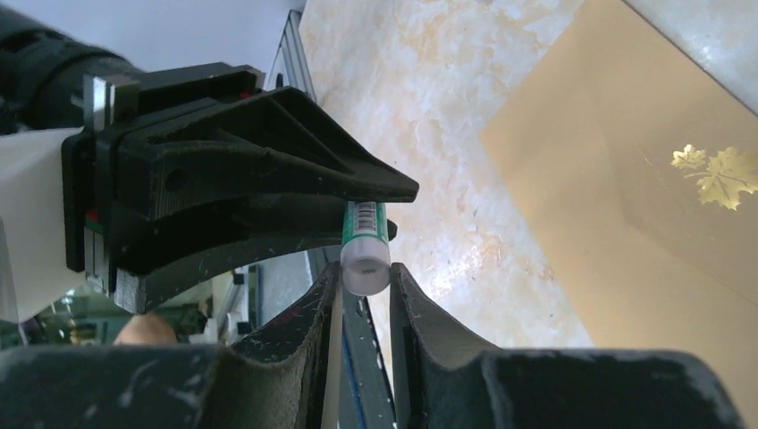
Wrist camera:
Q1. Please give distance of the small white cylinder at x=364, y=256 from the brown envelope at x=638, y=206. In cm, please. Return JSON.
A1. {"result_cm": 13.4}

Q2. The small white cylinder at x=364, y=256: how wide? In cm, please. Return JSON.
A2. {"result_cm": 1.7}

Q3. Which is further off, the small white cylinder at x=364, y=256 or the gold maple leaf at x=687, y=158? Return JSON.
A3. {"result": "gold maple leaf"}

